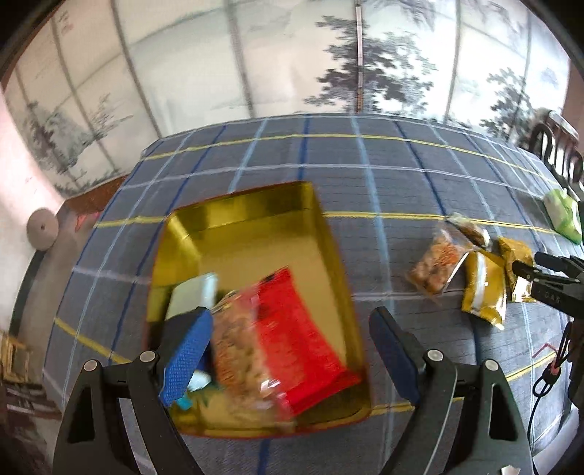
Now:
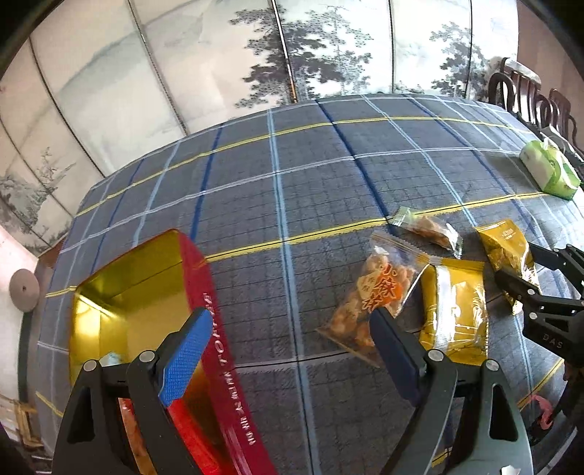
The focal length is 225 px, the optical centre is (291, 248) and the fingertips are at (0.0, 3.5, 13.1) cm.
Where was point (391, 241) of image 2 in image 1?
[450, 230]
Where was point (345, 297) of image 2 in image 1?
[422, 256]
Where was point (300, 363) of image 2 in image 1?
[389, 296]
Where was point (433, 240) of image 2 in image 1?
[474, 237]
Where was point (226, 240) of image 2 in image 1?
[329, 204]
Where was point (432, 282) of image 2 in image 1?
[474, 261]
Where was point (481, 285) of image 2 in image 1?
[502, 273]
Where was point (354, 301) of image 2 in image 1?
[429, 258]
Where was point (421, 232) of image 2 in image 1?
[466, 230]
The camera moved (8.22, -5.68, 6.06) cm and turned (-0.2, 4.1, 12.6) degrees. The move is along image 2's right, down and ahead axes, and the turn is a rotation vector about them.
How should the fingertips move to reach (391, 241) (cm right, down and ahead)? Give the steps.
Same point in image 1: (450, 230)
Lens distortion: too large to triangulate
Depth: about 17.4 cm
Right of the camera: about 8.3 cm
Down from the camera: about -0.6 cm
Offset = (right, down, depth) - fingertips = (8.3, -0.6, 17.4) - (0.0, 3.5, 13.1) = (8.3, -4.1, 4.3) cm
Between the fingers? no
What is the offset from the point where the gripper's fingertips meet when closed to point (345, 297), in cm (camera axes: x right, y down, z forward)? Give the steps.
Same point in image 1: (422, 256)
Lens distortion: too large to triangulate
Depth: about 17.1 cm
Right of the camera: about 4.3 cm
Down from the camera: about 3.9 cm
Offset = (right, down, depth) - fingertips = (4.3, 3.9, 17.1) - (0.0, 3.5, 13.1) = (4.3, 0.4, 4.0) cm
Between the fingers? no
